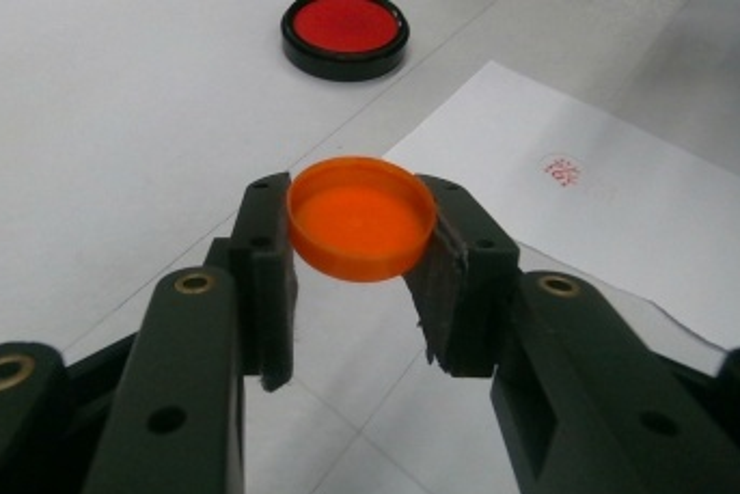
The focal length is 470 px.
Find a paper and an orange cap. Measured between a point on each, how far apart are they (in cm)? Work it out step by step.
Paper: at (596, 193), depth ≈ 20.5 cm
Orange cap: at (361, 210), depth ≈ 8.3 cm
Difference in the image plane ≈ 11.6 cm
Depth difference = 20.5 − 8.3 = 12.2 cm
Straight-line distance = √(difference in the image plane² + depth difference²) = √(11.6² + 12.2²) = 16.8 cm
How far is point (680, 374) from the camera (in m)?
0.067
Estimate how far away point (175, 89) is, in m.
0.235
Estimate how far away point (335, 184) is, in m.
0.087
